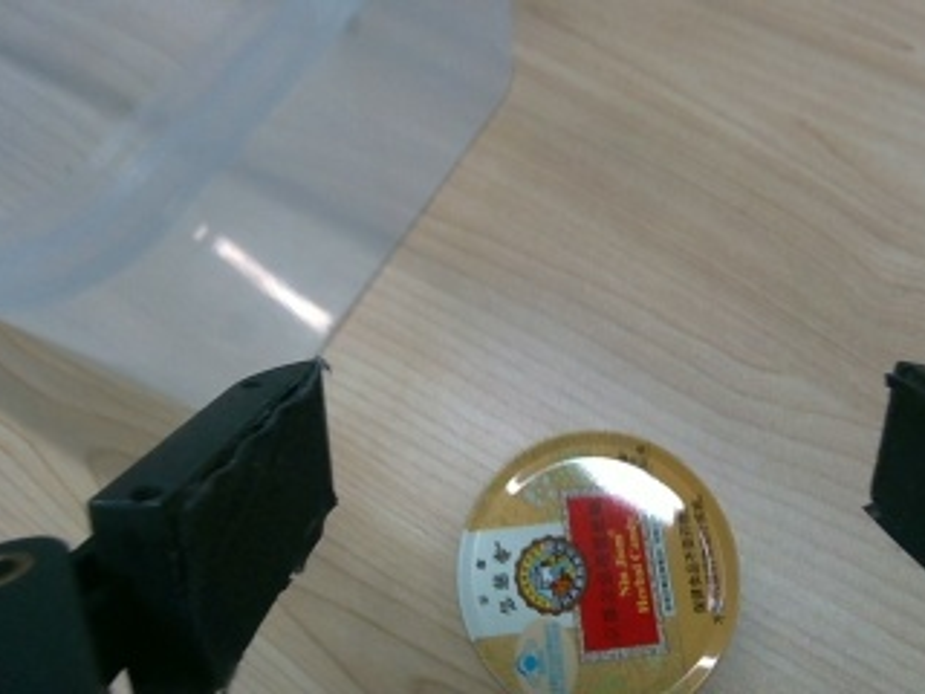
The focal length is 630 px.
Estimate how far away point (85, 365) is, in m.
0.195
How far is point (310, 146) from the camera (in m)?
0.226
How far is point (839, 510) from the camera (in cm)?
18.2
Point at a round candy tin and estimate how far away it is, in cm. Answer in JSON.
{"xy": [599, 556], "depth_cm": 15.5}
